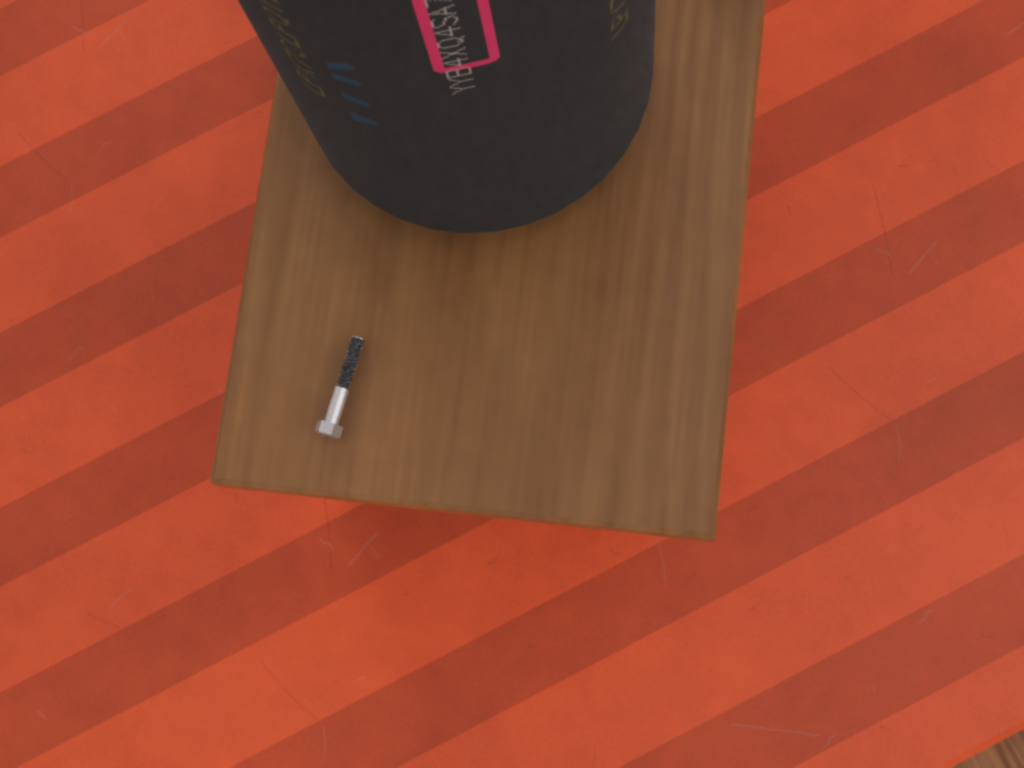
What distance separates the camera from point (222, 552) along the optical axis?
1.299 ft

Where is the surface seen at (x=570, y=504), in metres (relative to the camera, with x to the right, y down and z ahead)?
(0.011, 0.024, 0.288)

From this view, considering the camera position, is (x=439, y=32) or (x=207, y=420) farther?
(x=207, y=420)

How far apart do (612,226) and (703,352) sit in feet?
0.105

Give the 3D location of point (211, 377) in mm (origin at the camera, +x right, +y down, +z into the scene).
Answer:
(-83, -2, 407)

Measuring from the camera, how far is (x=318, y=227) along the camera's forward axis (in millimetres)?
304

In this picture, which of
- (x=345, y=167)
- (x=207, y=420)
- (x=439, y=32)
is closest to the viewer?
(x=439, y=32)

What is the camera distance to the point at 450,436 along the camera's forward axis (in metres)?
0.293

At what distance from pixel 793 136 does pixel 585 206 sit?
0.422 feet

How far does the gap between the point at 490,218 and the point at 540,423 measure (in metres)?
0.042

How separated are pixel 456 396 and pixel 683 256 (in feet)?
0.176

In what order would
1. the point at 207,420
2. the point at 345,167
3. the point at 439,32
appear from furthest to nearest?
the point at 207,420 → the point at 345,167 → the point at 439,32

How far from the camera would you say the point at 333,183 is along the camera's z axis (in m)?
0.306

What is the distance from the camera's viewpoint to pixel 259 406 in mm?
297

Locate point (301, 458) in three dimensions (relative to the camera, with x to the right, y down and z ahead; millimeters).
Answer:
(-42, 15, 294)

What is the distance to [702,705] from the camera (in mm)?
378

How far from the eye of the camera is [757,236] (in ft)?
1.321

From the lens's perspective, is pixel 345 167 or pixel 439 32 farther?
pixel 345 167

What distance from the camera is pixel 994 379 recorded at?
0.389 metres

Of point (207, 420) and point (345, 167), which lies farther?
point (207, 420)

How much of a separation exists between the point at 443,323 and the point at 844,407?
13.9cm

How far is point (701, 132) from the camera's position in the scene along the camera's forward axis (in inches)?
11.89

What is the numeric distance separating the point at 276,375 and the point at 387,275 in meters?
0.030
